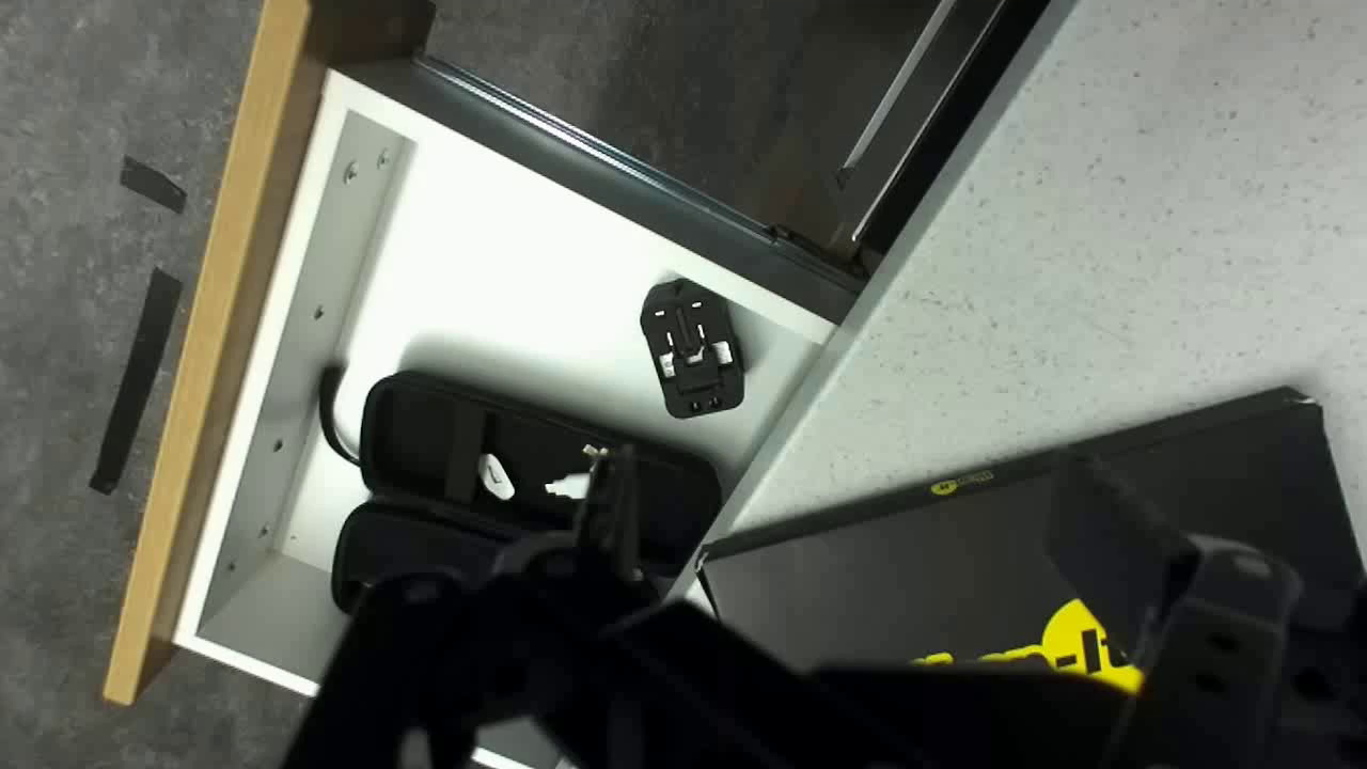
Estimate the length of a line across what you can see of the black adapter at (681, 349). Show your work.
Physical size ~ 5.3 cm
Edge pixels: (652, 358), (736, 334)
Size in pixels = sqrt((736 - 652)**2 + (358 - 334)**2) = 87 px
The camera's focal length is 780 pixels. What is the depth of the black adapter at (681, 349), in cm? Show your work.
Distance = focal length * physical size / size in pixels = 780 * 5.3 / 87 = 47.5 cm
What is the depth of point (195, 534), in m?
0.456
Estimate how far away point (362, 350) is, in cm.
50.5
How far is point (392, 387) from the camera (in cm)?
50.0
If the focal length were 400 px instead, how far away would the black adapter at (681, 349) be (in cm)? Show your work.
Distance = focal length * physical size / size in pixels = 400 * 5.3 / 87 = 24.4 cm
